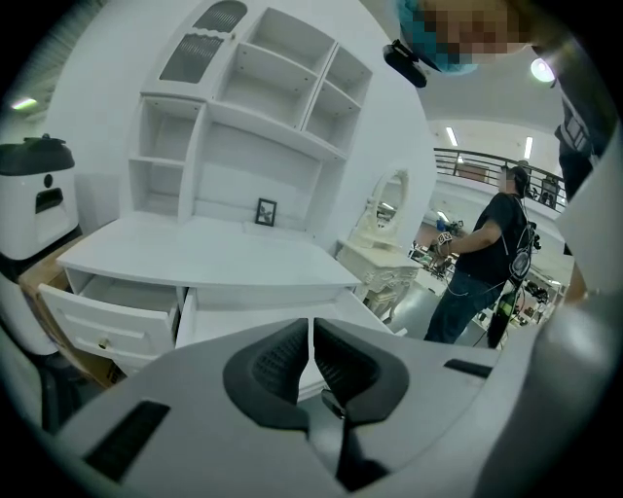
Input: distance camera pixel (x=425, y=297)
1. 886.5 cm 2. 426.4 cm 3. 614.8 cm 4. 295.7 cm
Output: 4
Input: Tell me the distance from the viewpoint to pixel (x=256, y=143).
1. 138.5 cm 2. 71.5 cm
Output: 2
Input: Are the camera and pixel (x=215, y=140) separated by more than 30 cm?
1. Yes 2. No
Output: 1
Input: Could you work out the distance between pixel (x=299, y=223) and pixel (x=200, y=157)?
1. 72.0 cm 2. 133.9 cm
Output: 1
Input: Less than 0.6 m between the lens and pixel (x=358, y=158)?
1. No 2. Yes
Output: 1
